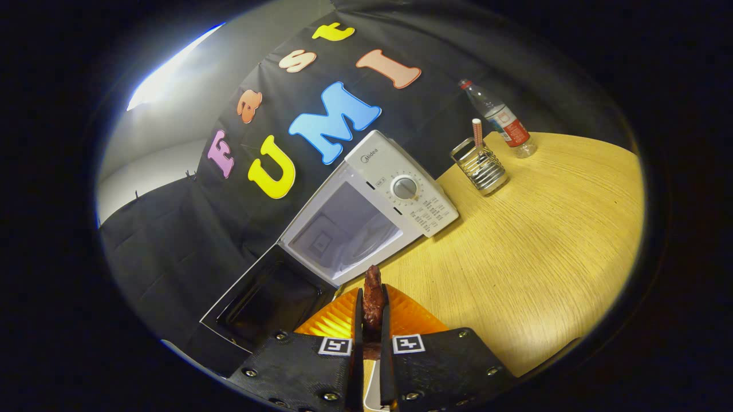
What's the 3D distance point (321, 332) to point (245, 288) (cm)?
32.6cm
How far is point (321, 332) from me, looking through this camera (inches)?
3.0in
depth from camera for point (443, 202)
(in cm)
30.3cm
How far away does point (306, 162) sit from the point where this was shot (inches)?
30.7in
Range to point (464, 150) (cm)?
29.7cm
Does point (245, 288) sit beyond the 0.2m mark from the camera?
yes
